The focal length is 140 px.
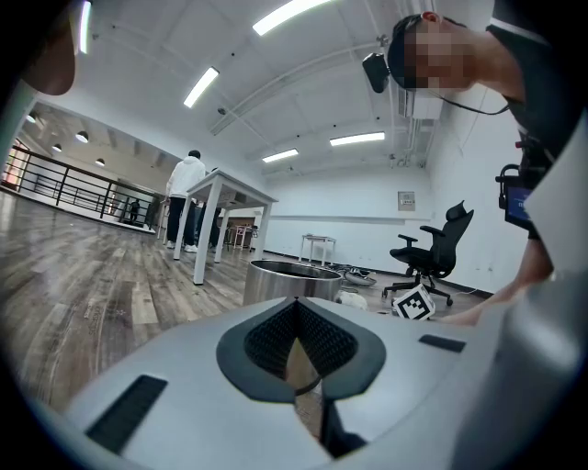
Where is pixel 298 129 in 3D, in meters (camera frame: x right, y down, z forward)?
(0.082, -2.825, 3.301)

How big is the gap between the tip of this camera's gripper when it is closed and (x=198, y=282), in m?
0.960

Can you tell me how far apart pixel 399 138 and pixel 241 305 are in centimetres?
436.5

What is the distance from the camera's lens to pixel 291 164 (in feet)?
15.786

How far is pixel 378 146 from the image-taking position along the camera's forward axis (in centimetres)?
308.2

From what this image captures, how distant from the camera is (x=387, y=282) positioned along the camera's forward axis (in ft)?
6.573

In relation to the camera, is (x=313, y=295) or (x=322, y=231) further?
(x=322, y=231)

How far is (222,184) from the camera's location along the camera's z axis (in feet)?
2.839

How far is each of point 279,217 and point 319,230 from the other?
1748 mm

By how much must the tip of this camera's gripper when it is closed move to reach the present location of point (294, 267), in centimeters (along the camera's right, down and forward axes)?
(-1.0, 6.2, 34.0)

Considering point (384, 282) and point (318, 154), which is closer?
point (384, 282)

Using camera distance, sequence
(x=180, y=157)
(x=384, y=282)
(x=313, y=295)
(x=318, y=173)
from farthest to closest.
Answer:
(x=318, y=173)
(x=180, y=157)
(x=384, y=282)
(x=313, y=295)

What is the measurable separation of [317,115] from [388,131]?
1780 millimetres

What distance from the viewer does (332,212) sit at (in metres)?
4.206

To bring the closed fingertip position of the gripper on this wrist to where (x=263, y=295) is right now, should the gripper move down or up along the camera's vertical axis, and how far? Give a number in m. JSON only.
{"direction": "down", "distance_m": 0.070}

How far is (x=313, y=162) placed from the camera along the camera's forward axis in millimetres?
4425

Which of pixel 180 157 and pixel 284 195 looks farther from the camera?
pixel 284 195

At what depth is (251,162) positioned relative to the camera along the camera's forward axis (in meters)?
4.850

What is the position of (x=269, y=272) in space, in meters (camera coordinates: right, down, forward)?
(-0.048, 0.075, 0.254)

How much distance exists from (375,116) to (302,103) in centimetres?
168.7

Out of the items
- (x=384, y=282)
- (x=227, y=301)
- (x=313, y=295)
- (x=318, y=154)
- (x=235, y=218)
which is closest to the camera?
(x=313, y=295)

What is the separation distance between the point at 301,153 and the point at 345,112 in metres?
1.933

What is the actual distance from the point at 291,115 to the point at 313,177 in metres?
2.228

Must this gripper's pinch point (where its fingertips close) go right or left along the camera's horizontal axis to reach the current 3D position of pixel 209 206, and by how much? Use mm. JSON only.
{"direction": "left", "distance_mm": 565}

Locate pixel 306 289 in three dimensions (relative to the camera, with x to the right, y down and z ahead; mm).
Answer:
(21, 105, 245)

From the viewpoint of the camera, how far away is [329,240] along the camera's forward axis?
3805mm

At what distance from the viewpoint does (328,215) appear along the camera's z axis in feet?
13.978
